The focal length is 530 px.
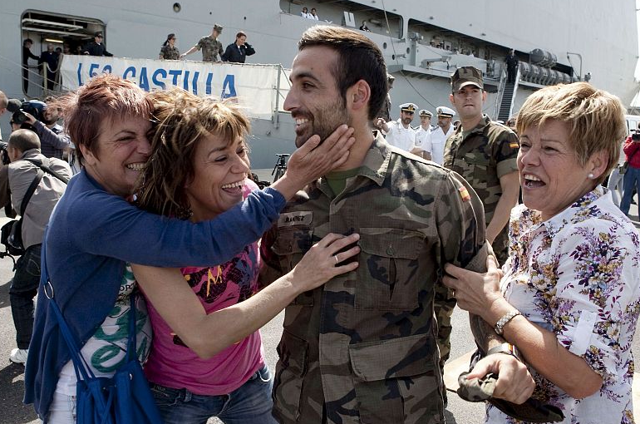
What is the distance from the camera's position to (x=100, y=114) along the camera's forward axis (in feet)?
5.81

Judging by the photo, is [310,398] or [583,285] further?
[310,398]

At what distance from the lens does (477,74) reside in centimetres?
471

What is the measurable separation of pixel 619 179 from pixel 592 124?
453 inches

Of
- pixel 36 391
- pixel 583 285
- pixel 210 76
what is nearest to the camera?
pixel 583 285

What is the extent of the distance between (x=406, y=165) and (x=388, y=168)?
7 centimetres

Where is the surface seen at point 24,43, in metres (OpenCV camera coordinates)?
(-7.45, -4.24, 13.39)

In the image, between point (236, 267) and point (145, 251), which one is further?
point (236, 267)

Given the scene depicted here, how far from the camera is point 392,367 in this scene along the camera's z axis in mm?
1761

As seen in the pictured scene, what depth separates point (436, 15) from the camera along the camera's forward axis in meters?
23.4

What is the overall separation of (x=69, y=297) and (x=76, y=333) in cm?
12

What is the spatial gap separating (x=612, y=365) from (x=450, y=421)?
2.21 m

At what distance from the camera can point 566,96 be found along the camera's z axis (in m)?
1.64

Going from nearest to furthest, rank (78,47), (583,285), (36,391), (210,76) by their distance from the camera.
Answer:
1. (583,285)
2. (36,391)
3. (210,76)
4. (78,47)

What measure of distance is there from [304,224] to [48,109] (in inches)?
41.1

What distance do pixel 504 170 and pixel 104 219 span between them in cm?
324

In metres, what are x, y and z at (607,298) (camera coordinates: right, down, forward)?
(0.79, 0.24, 1.47)

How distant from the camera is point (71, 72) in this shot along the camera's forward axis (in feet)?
39.5

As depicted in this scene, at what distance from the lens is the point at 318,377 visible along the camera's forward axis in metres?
1.83

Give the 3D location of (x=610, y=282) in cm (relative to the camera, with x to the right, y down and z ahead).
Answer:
(80, 19, 147)

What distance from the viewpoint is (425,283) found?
1.87 metres

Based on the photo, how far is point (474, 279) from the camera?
1766 millimetres
